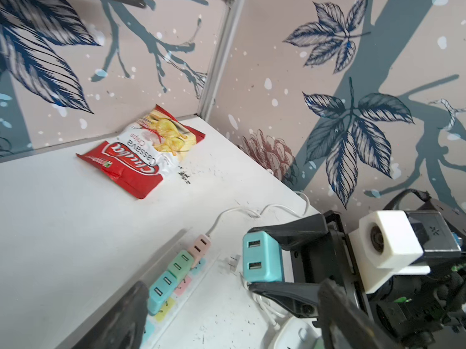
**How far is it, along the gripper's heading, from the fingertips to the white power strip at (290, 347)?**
12.2cm.

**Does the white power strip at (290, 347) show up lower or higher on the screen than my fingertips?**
Lower.

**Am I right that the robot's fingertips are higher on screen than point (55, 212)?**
No.

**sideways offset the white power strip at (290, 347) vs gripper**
9.8cm right.

